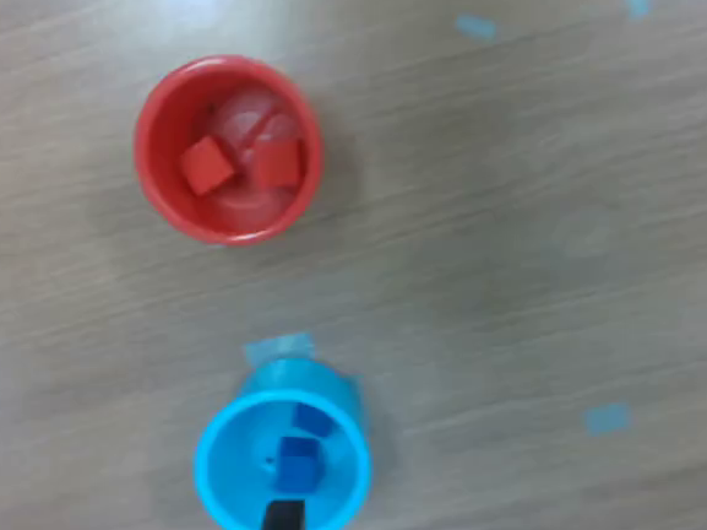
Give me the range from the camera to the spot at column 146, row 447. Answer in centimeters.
50.8 centimeters.
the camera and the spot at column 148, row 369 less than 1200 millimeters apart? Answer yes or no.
Yes.
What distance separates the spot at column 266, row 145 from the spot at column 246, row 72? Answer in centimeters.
5.6 centimeters.
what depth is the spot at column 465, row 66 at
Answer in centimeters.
44.2 centimeters.
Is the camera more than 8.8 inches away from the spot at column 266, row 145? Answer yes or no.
Yes.
